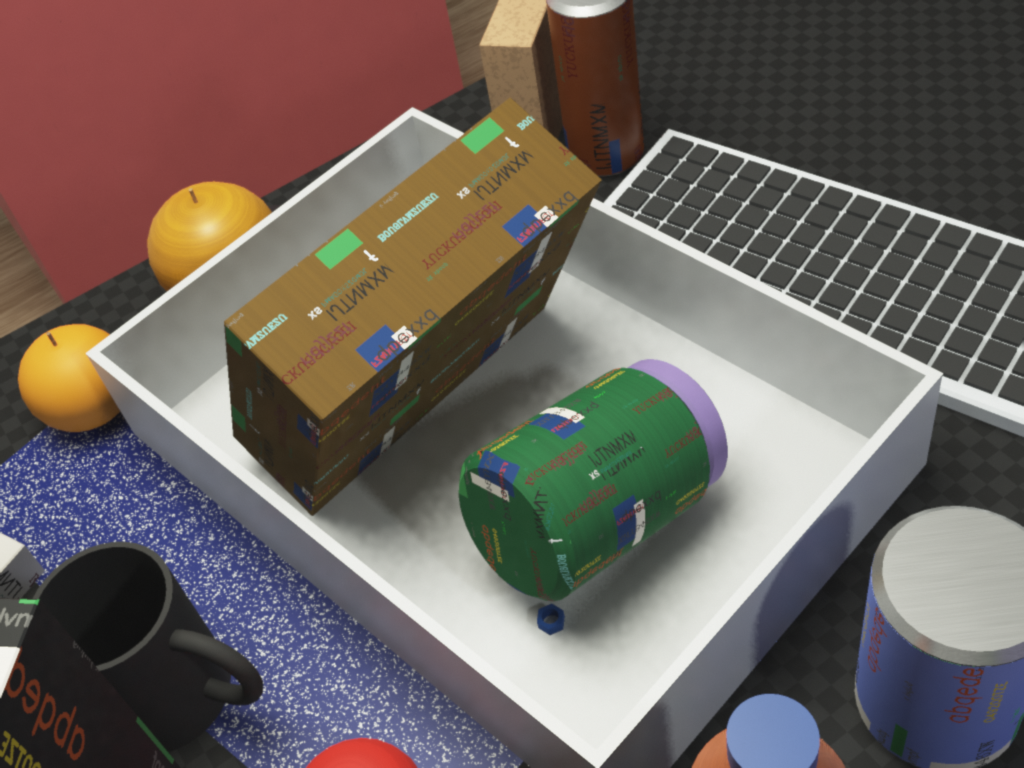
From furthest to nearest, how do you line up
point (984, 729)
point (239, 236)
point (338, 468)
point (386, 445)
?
point (239, 236) → point (386, 445) → point (338, 468) → point (984, 729)

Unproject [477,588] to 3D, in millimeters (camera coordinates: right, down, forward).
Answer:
(-18, 107, 655)

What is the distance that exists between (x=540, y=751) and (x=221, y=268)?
35.0cm

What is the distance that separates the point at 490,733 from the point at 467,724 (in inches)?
0.50

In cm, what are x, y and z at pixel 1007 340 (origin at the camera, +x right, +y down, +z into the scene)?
(27.4, -2.4, 69.3)

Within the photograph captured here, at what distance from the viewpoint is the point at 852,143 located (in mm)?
840

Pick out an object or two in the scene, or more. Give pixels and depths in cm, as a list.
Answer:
- box [403,304]: 59.5 cm
- mug [165,663]: 57.9 cm

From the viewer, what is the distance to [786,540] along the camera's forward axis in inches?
22.21

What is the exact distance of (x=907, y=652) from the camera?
49.8cm

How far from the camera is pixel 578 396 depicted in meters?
0.620

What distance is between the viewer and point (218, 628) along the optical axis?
2.181 feet

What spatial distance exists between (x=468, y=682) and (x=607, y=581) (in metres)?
0.109

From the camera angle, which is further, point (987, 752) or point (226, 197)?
point (226, 197)

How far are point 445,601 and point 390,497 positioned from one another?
0.077 meters

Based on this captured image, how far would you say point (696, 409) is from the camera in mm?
622

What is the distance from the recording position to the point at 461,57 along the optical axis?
2291mm

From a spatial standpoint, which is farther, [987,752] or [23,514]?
[23,514]

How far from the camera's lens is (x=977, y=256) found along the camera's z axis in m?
0.736
